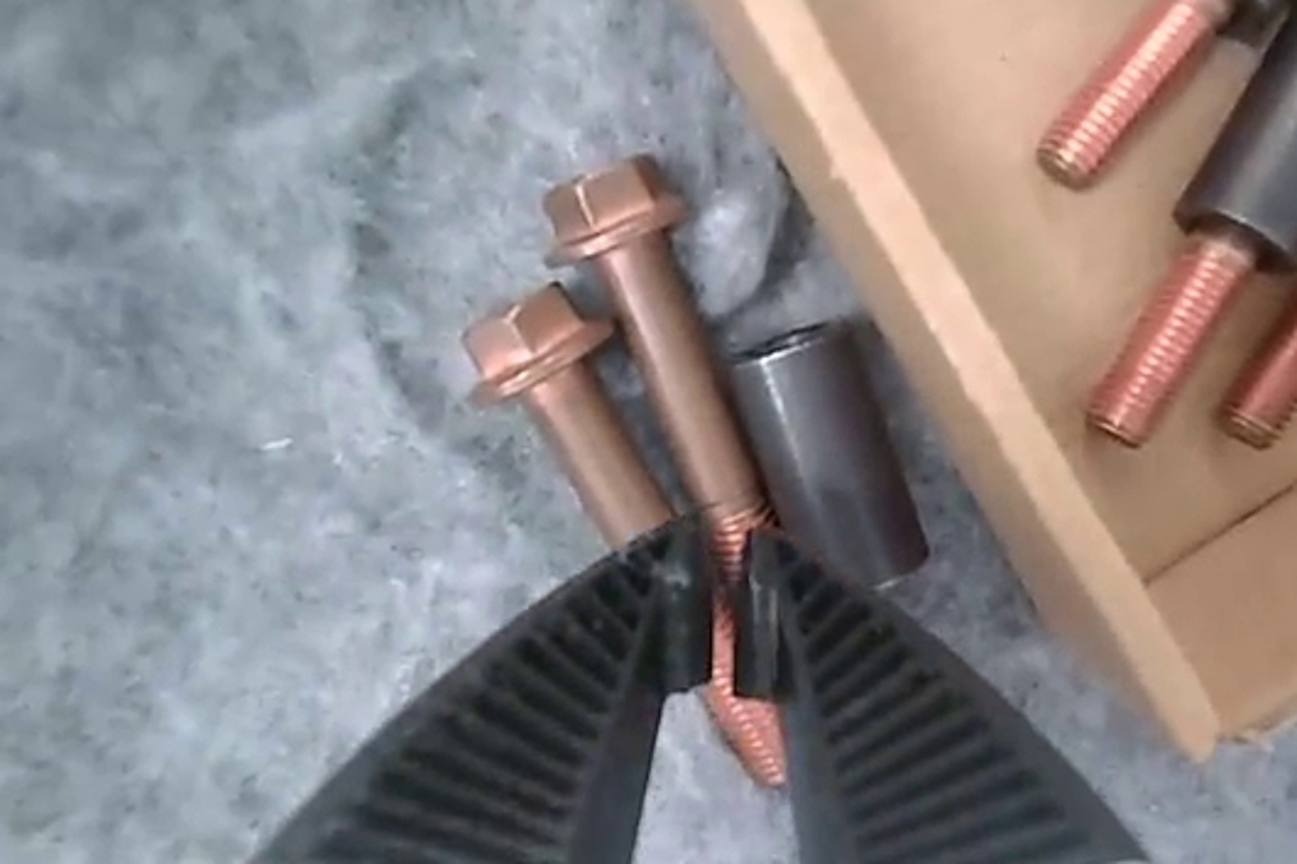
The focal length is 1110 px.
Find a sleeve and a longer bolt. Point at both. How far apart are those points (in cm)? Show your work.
Sleeve: at (830, 451), depth ≈ 14.8 cm
Longer bolt: at (664, 338), depth ≈ 14.6 cm
Offset across the image ≈ 2.7 cm
Depth offset = 14.8 - 14.6 = 0.2 cm
Distance = √(offset across the image² + depth offset²) = √(2.7² + 0.2²) = 2.7 cm
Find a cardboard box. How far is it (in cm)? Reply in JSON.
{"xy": [931, 312], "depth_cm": 11.7}
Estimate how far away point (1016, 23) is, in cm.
16.1
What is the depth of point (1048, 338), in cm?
16.4
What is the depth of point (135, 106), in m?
0.144
